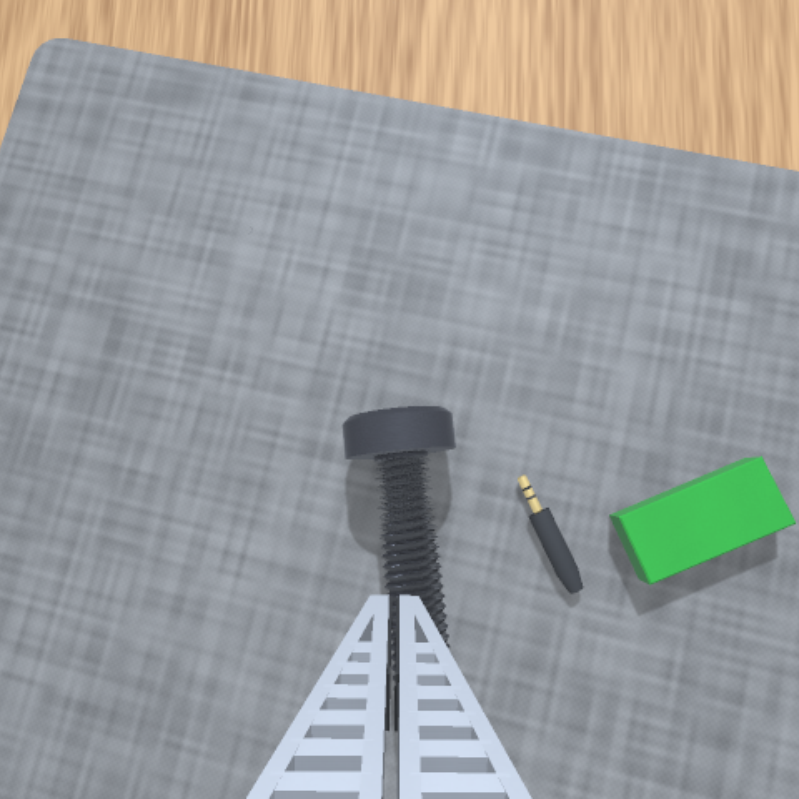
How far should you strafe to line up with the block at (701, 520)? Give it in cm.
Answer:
10.2 centimeters right
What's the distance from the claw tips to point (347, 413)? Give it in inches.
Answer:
4.0 inches
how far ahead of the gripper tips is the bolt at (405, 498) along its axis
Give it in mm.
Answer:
62 millimeters
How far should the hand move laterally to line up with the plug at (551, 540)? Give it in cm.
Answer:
5.4 centimeters right
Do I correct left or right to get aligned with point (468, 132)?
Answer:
Right
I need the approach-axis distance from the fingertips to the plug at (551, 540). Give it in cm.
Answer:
6.8 centimeters
